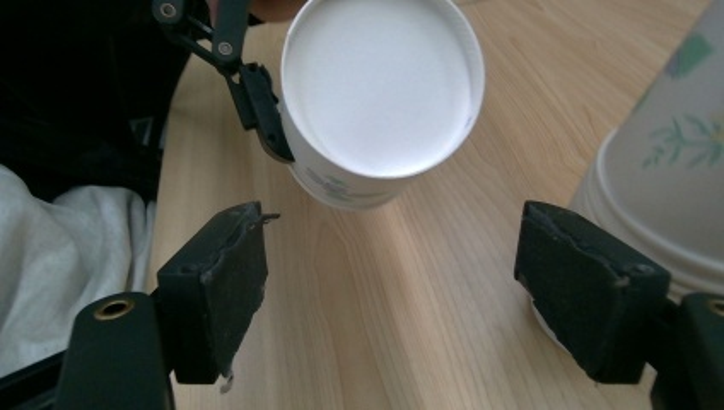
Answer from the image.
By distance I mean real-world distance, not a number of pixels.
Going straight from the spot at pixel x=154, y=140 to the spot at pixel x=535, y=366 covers 35.8 cm.
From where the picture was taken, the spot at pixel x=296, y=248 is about 25.1 cm away.
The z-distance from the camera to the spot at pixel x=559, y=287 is 8.0 cm.
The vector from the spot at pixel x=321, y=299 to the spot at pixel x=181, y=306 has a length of 16.5 cm.
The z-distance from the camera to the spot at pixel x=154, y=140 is 35.1 cm.
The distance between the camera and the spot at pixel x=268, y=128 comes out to 14.4 cm.
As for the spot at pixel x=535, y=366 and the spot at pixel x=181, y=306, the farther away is the spot at pixel x=535, y=366.
